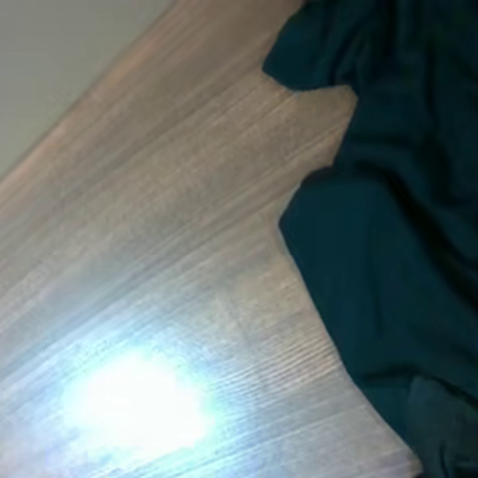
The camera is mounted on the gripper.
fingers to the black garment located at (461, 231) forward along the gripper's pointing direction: 7 in
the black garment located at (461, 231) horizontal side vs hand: right
